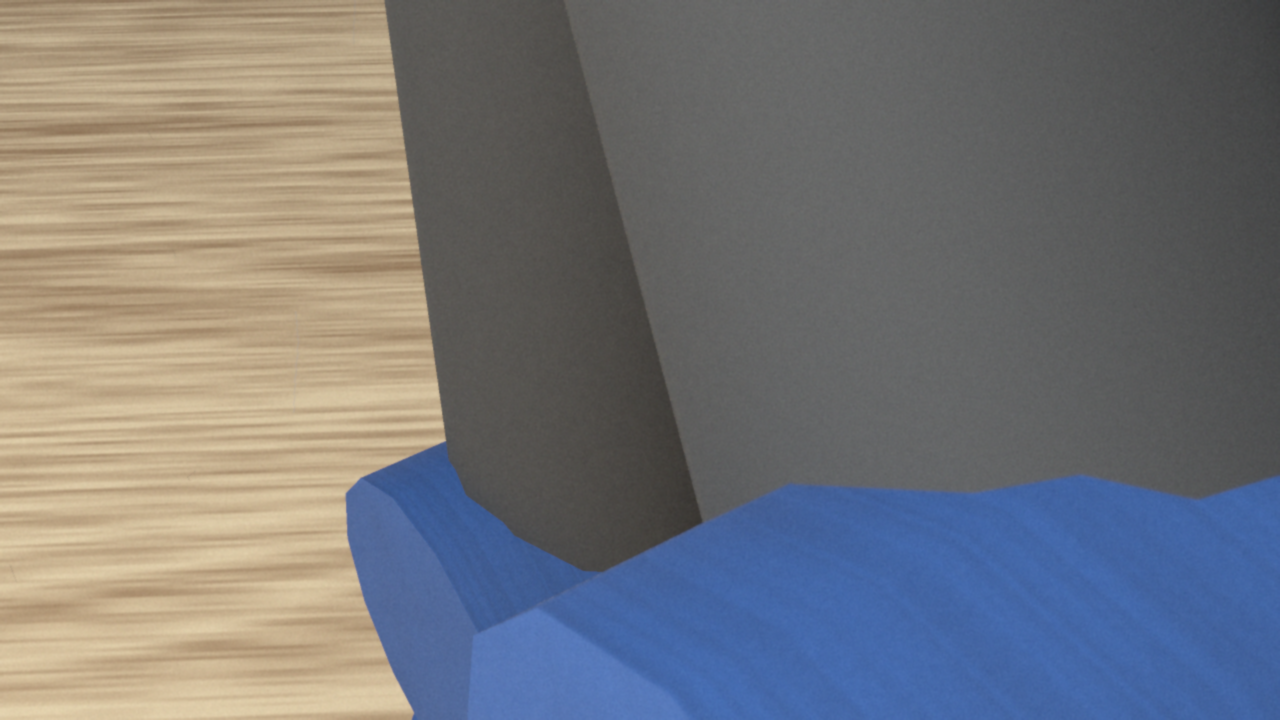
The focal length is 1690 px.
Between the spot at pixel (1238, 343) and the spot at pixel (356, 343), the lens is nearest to the spot at pixel (1238, 343).
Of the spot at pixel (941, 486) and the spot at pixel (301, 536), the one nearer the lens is the spot at pixel (941, 486).
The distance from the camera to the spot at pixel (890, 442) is 0.142 m.
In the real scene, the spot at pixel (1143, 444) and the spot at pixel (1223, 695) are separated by 0.023 m, point to point.
